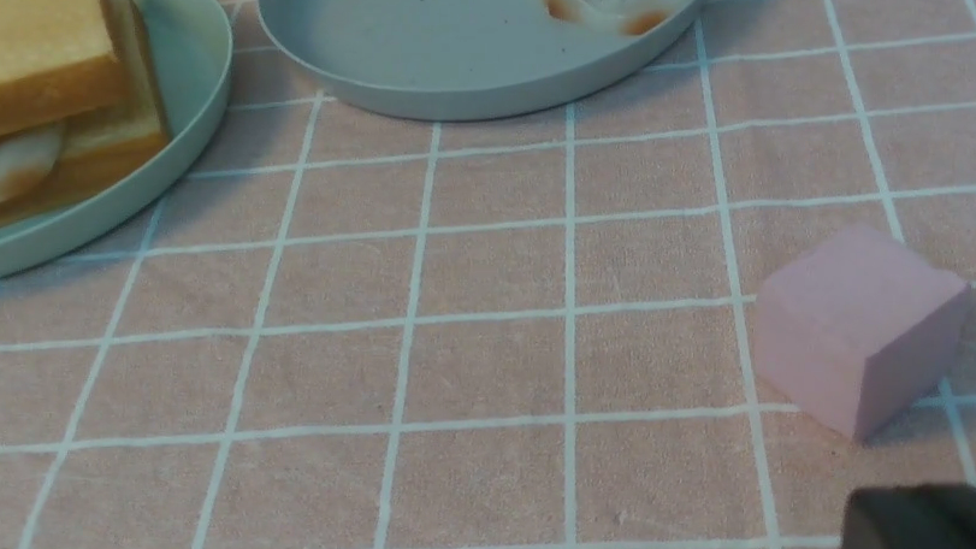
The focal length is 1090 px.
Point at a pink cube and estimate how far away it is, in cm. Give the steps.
Location: (857, 329)
Edge pixels: (768, 279), (940, 378)
Apparent size = √((940 - 768)² + (378 - 279)²) = 198 px
Real size ≈ 5.0 cm
Distance = focal length × real size / apparent size = 1090 × 5.0 / 198 = 27.5 cm
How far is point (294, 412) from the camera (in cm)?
30.6
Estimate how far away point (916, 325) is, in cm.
25.0
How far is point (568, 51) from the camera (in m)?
0.41
